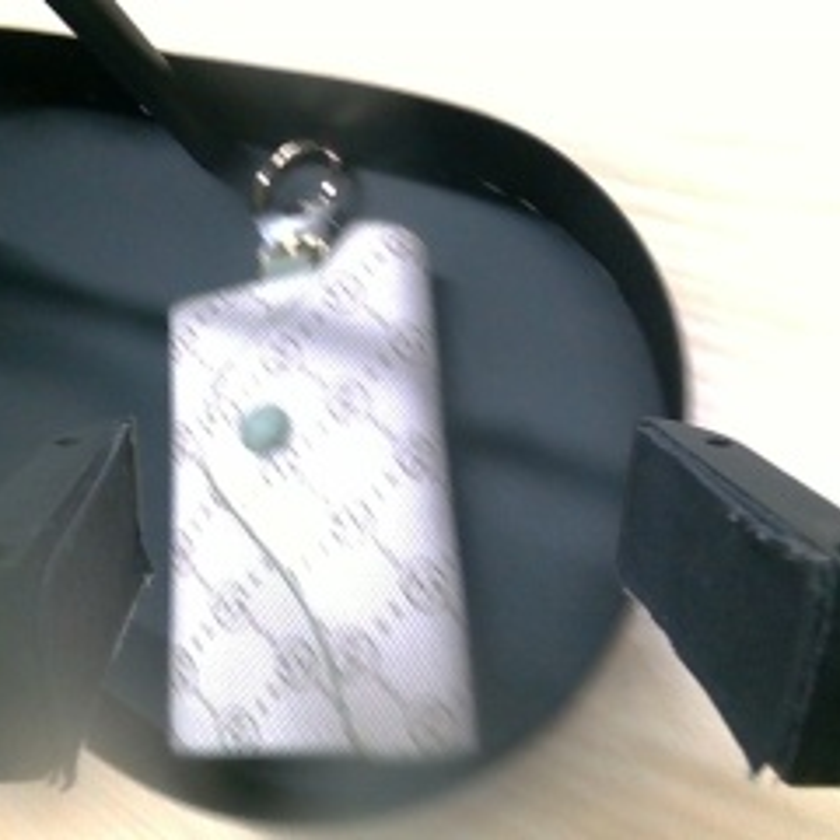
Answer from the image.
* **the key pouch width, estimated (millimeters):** 58
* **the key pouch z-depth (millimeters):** 150
